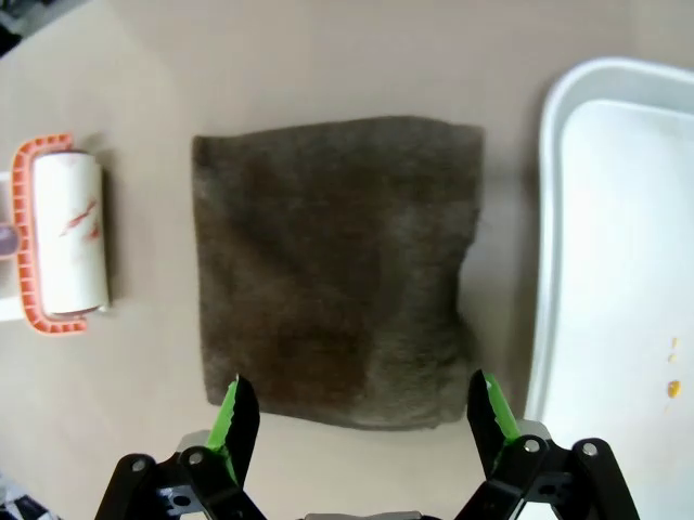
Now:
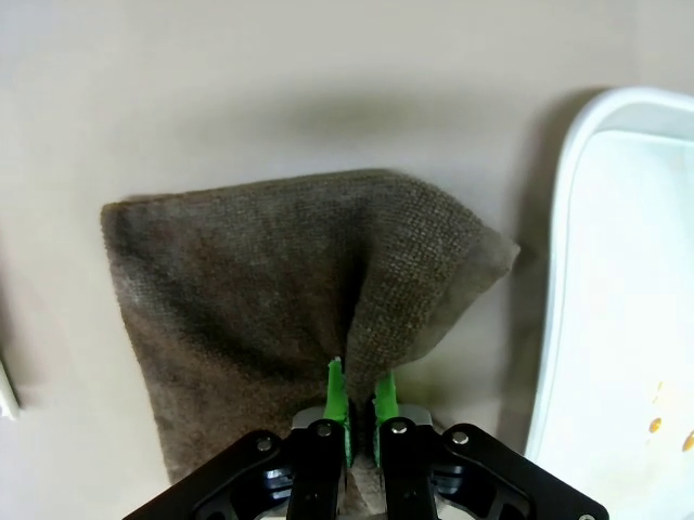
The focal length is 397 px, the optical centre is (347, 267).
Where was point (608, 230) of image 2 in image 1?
[604, 178]
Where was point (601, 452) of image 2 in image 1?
[616, 404]
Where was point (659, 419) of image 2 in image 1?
[678, 382]
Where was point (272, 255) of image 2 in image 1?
[337, 172]
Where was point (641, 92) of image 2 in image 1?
[614, 62]
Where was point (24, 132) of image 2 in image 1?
[162, 89]
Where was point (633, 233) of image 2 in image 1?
[629, 184]
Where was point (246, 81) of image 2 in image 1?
[329, 62]
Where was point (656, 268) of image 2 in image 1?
[656, 219]
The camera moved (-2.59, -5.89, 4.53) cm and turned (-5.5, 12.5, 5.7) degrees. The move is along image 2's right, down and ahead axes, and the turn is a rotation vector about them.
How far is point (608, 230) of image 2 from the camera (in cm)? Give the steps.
In image 1: (604, 178)
Lens distortion: too large to triangulate
Depth ~ 14.7 cm
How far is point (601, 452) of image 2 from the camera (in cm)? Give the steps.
In image 1: (616, 404)
Lens distortion: too large to triangulate
Depth ~ 17.7 cm
